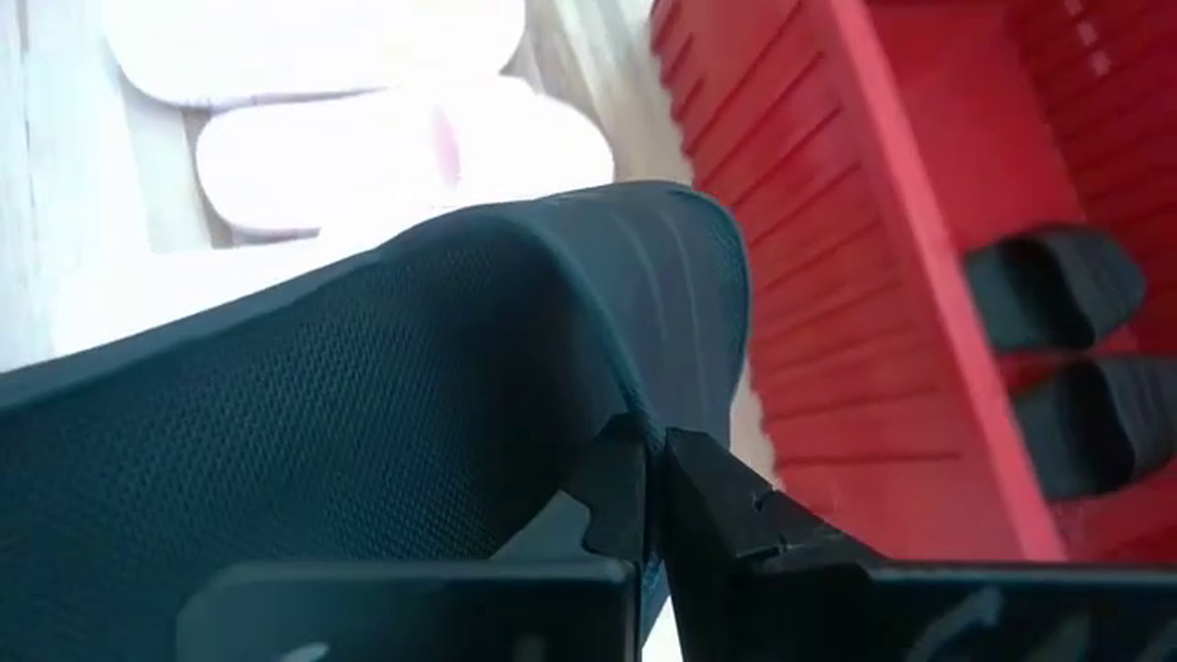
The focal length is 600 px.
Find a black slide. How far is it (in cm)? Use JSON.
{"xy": [1056, 278], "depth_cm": 47.4}
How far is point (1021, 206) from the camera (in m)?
0.555
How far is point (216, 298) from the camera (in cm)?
31.6
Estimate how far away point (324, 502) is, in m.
0.124
